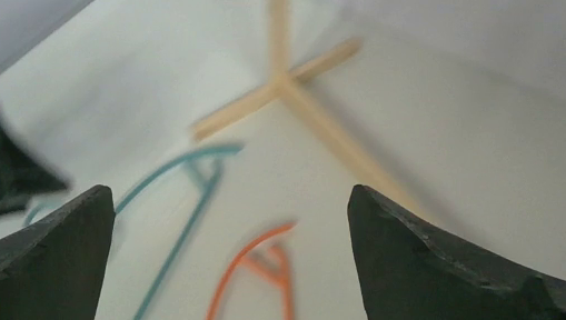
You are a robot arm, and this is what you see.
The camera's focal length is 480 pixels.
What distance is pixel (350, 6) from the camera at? 745 mm
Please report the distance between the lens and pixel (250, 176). 591 mm
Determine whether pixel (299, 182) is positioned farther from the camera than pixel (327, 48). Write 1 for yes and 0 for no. 0
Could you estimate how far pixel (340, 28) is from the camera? 718 mm
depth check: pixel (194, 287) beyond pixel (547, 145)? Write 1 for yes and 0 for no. 0
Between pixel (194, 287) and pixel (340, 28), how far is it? 429 mm
